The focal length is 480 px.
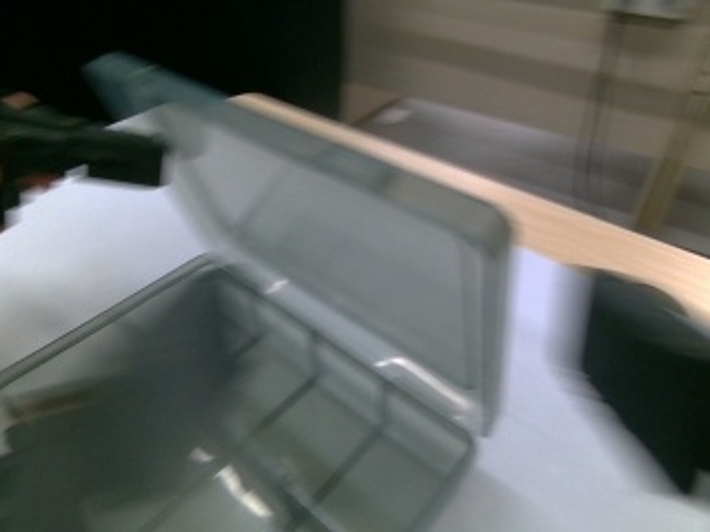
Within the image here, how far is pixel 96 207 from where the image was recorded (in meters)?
0.42

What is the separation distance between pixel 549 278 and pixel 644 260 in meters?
0.10

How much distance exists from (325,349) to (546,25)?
4.271 feet

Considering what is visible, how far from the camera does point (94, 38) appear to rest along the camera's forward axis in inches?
32.35

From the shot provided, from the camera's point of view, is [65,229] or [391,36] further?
[391,36]

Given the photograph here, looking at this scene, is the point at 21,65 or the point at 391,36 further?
the point at 391,36

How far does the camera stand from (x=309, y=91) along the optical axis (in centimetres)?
125.6

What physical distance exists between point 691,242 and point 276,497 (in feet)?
5.29

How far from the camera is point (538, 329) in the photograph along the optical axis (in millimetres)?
297

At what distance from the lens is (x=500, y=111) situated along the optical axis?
1.44 m

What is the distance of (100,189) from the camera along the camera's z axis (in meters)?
0.44

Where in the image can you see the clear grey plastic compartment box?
(333,322)

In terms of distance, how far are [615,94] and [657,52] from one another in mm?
129

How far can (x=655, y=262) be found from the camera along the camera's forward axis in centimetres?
37.3

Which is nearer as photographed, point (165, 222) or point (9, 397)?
point (9, 397)

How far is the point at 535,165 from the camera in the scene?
166.5 centimetres

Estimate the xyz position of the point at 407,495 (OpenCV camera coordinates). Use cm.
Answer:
(2.4, 10.7, 22.4)

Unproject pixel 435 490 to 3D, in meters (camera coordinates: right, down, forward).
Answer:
(0.038, 0.106, 0.225)
